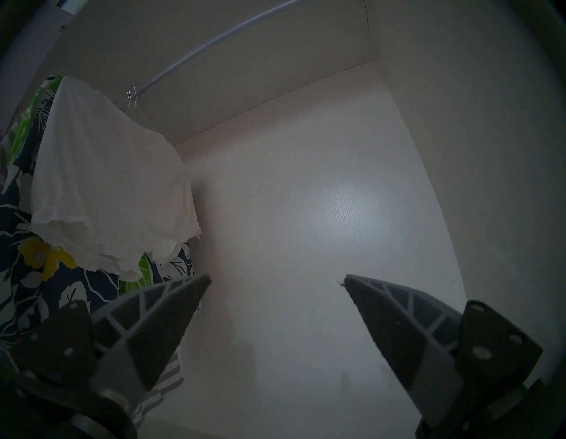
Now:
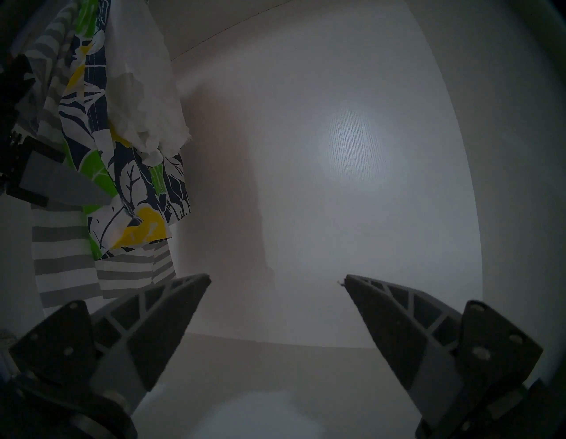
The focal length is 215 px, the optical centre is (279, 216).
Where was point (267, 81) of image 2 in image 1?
[255, 180]
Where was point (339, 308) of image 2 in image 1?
[334, 414]
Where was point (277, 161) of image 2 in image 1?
[266, 260]
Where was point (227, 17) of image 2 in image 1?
[217, 113]
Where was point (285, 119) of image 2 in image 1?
[273, 218]
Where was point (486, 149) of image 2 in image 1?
[474, 255]
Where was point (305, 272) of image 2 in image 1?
[297, 378]
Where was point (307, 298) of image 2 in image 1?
[300, 405]
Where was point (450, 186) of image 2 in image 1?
[441, 286]
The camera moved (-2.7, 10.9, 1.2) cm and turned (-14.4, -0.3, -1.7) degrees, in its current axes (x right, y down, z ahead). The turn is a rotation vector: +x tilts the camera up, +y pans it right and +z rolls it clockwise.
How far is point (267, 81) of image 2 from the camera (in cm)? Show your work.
In image 1: (255, 180)
Lens distortion: too large to triangulate
Depth by eye ≈ 54.4 cm
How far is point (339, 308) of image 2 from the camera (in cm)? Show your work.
In image 1: (334, 414)
Lens distortion: too large to triangulate
Depth by eye ≈ 47.1 cm
